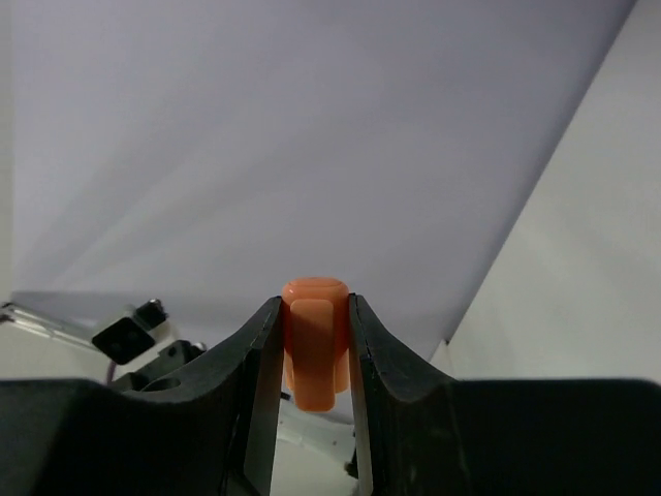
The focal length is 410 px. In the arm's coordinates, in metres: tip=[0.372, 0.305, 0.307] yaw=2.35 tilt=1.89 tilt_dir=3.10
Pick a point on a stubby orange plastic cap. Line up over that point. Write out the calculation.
Stubby orange plastic cap: pixel (313, 351)
Where the gripper would land: right of the picture
Offset right in the picture ~ -0.013 m
Offset up in the picture ~ -0.018 m
Picture right, in the arm's axes = (cos(yaw), sin(yaw)) = (cos(2.35), sin(2.35)) = (-0.703, 0.711)
Picture up, in the arm's axes = (-sin(yaw), cos(yaw)) = (-0.711, -0.703)
Move = offset right * picture right + offset up * picture up = -0.013 * (-0.703, 0.711) + (-0.018) * (-0.711, -0.703) = (0.022, 0.003) m
Goal = tip + move = (0.372, 0.305) + (0.022, 0.003) = (0.394, 0.308) m
Distance to move = sqrt(0.022**2 + 0.003**2) = 0.022 m
Lined up to begin with (within 0.02 m)? 0.022 >= 0.02, so no
